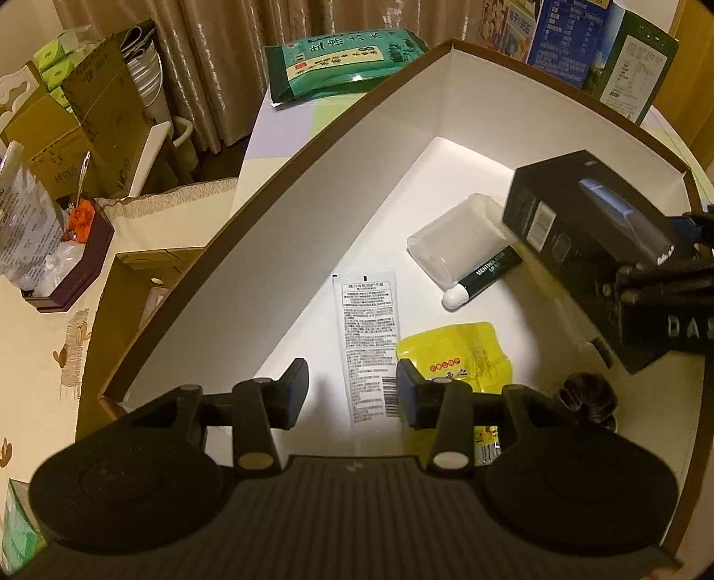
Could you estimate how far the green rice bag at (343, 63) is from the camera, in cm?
The depth is 33.7 cm.
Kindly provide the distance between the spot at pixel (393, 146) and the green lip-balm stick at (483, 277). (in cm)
roughly 12.6 cm
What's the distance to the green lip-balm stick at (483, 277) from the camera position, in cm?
Somewhere near 23.5 cm.
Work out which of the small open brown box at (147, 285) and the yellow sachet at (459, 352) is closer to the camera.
Looks like the yellow sachet.
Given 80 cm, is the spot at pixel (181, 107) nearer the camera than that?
No.
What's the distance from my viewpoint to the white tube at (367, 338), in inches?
Roughly 8.7 in.
